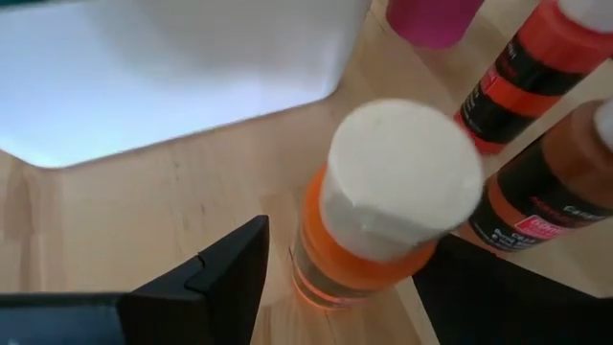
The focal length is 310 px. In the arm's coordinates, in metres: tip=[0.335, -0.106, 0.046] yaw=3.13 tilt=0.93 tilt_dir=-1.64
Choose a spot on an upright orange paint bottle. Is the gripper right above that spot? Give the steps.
Upright orange paint bottle: at (383, 205)
Where the gripper would land: (337, 229)
Error right in the image ≈ -0.002 m
Error up in the image ≈ -0.021 m, ignoring height (the point only appears above the landing spot because of the viewpoint)
Image right, in the arm's axes = (cos(yaw), sin(yaw)) = (cos(3.13), sin(3.13)) = (-1.000, 0.012)
Image up, in the arm's axes = (-sin(yaw), cos(yaw)) = (-0.012, -1.000)
Move = error right * image right + error up * image up = -0.002 * (-1.000, 0.012) + (-0.021) * (-0.012, -1.000) = (0.002, 0.021) m
Target = tip + move = (0.335, -0.106) + (0.002, 0.021) = (0.337, -0.085) m
Length of the move = sqrt(0.002^2 + 0.021^2) = 0.021 m
Lined up (within 0.02 m)? 0.021 >= 0.02, so no
